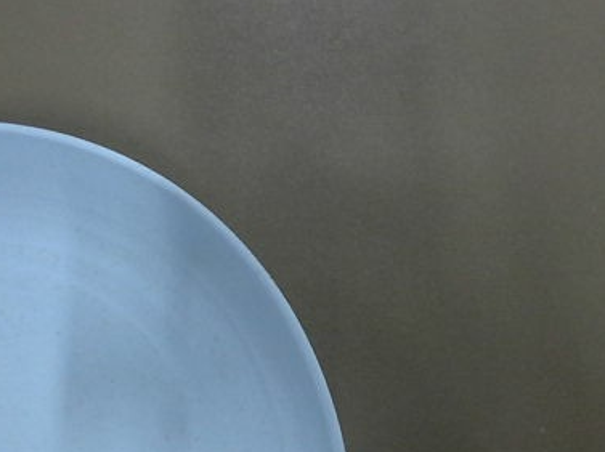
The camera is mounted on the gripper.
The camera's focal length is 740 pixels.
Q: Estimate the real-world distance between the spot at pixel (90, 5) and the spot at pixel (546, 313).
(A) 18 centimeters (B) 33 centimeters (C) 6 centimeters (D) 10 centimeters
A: A
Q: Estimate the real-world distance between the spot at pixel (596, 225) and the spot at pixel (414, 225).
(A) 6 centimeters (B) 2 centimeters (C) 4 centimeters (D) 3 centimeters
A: A
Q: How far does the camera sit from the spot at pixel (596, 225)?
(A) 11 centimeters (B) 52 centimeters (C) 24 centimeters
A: C
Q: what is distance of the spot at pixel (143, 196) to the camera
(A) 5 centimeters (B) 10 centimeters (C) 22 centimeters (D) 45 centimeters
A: C
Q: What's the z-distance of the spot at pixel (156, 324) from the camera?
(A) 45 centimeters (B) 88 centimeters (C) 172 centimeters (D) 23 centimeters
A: D
